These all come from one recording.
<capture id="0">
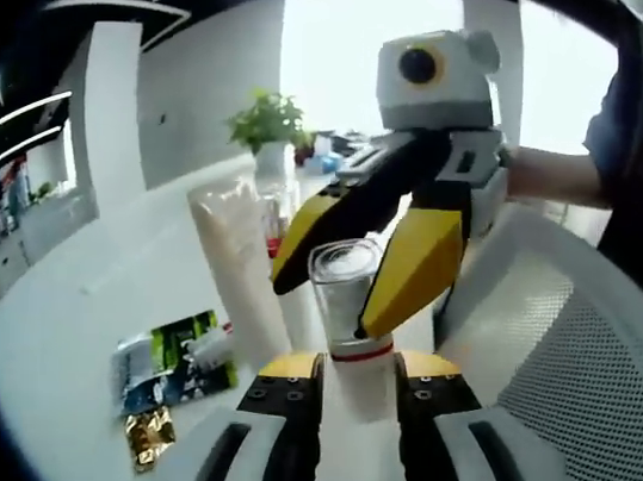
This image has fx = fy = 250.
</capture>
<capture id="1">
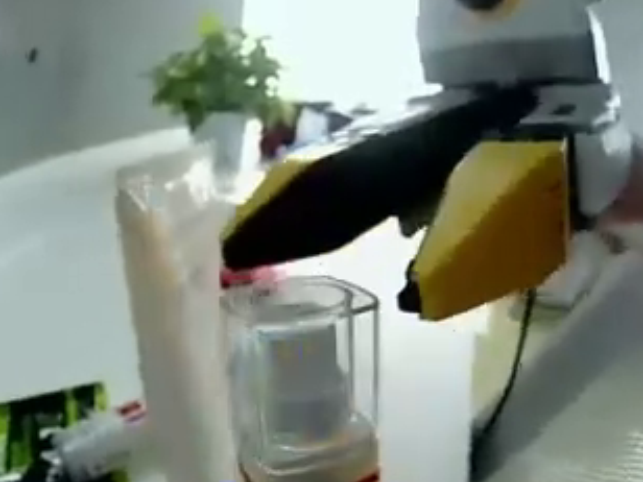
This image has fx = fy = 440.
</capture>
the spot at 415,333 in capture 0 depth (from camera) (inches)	9.8
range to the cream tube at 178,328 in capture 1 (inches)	5.5
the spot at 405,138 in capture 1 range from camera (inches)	5.2
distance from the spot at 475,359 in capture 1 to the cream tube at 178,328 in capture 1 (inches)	11.6
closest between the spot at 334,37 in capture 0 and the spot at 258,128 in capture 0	spot at 258,128 in capture 0
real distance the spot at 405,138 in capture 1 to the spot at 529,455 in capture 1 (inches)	8.9
